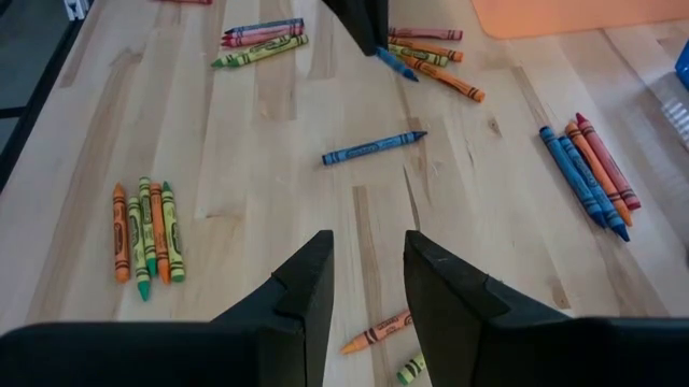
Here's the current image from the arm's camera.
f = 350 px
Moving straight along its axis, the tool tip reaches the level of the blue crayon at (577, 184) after 0.15 m.
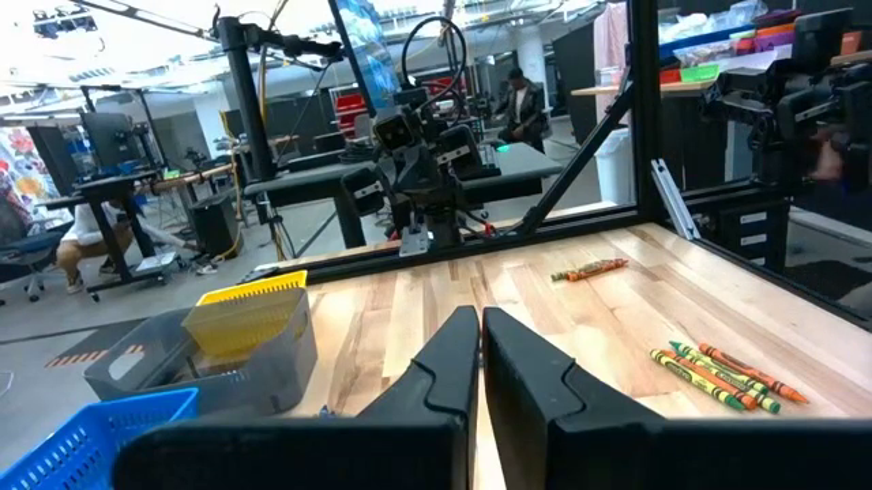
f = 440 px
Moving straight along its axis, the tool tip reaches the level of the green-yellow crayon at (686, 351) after 0.25 m.
